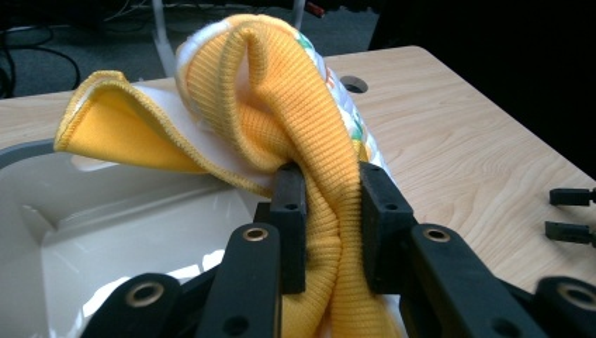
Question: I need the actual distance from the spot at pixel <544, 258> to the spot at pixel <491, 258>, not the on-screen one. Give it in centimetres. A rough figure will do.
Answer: 7

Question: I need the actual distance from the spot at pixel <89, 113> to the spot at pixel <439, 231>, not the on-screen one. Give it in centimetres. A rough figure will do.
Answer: 11

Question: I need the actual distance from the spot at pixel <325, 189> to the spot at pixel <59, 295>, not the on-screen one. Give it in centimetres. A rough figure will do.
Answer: 25

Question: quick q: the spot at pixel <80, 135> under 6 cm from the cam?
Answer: no

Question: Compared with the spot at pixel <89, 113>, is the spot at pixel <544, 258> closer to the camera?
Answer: no

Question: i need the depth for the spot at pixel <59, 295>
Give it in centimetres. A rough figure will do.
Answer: 23

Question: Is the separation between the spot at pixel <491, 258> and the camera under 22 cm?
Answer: no

